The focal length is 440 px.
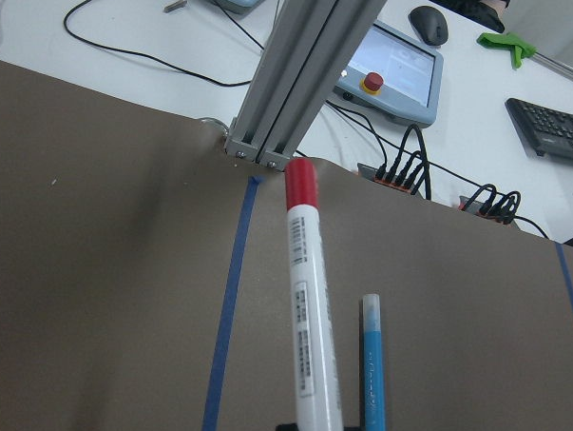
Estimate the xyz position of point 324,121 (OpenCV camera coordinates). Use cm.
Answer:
(5.9, -14.6, 68.2)

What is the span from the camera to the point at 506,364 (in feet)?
1.42

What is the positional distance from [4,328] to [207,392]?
14.5 centimetres

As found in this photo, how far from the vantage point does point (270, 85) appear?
1.194 feet

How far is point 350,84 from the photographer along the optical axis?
0.70 meters

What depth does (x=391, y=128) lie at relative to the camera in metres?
0.73

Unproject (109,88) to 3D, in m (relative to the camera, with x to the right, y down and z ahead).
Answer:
(-0.228, -0.163, 0.571)

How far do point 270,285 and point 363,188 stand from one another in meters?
0.17

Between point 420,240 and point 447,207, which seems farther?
point 447,207

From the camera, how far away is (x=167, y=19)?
0.68 meters

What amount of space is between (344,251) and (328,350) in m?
0.28

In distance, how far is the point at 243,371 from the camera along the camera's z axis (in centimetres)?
33.9

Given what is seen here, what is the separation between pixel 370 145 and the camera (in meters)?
0.69

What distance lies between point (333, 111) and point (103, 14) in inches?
14.39

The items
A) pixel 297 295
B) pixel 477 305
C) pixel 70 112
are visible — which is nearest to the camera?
pixel 297 295

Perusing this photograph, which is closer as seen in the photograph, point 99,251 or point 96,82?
point 99,251

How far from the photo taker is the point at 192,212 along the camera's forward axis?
1.298ft

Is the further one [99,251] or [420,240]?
[420,240]

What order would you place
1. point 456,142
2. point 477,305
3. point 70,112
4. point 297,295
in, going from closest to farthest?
point 297,295, point 70,112, point 477,305, point 456,142

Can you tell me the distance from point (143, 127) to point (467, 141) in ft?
1.95

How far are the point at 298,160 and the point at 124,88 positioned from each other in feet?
1.47

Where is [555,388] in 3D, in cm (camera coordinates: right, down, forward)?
(26.9, 17.3, 43.7)

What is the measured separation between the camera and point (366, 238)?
0.45m
